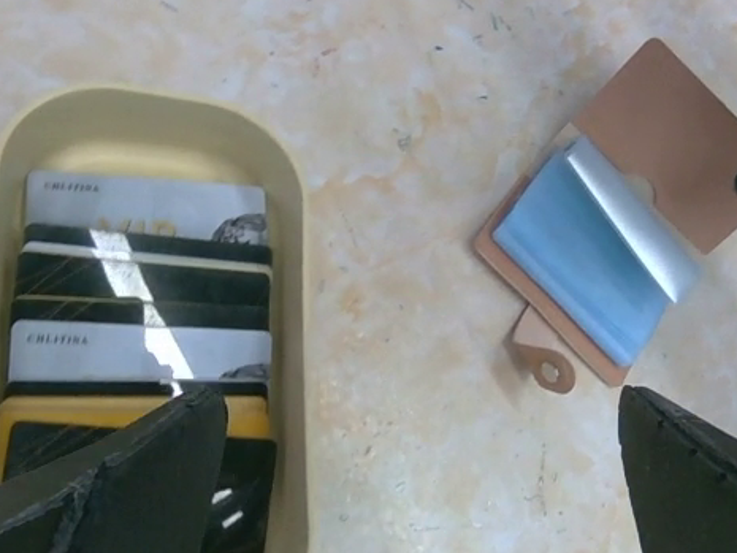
Operator: how far away is the surface at x=427, y=41 from the camera in this shot
Give it in millimeters. Tell me briefly.
Robot: Close to 358 mm.
Operator: From the camera's point of view, which is nearer: the surface at x=70, y=306 or the surface at x=401, y=187? Answer in a sentence.
Robot: That's the surface at x=70, y=306.
Operator: Of the surface at x=305, y=255 and the surface at x=401, y=423, which is a longer way from the camera? Answer in a sentence.
Robot: The surface at x=401, y=423 is the farther one.
Operator: Tell me the distance between the camera and the surface at x=179, y=19. Give it in millimeters. Tell me briefly.
Robot: 312 mm from the camera.
